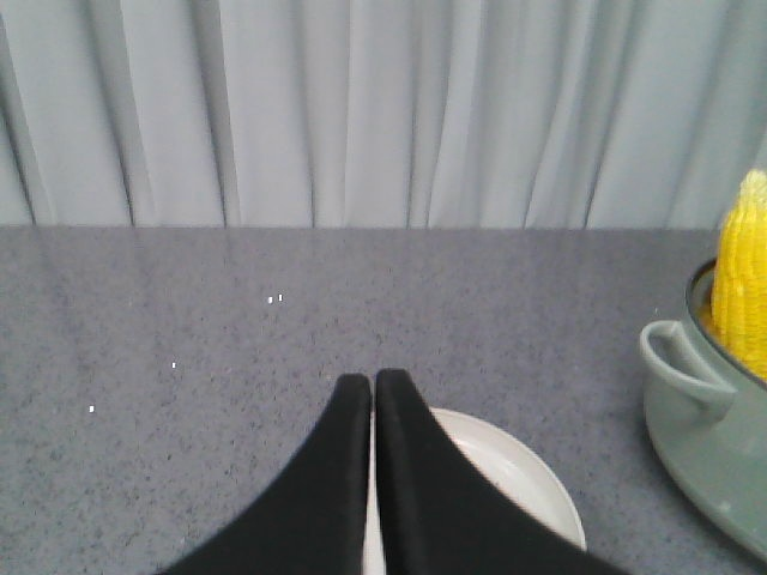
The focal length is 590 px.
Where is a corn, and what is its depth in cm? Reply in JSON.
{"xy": [738, 296], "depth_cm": 40.2}
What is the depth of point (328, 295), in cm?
66.1
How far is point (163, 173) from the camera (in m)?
0.76
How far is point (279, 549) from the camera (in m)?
0.06
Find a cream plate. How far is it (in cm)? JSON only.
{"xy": [505, 460], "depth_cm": 44.0}
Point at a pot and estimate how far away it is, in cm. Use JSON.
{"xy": [704, 400], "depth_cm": 36.3}
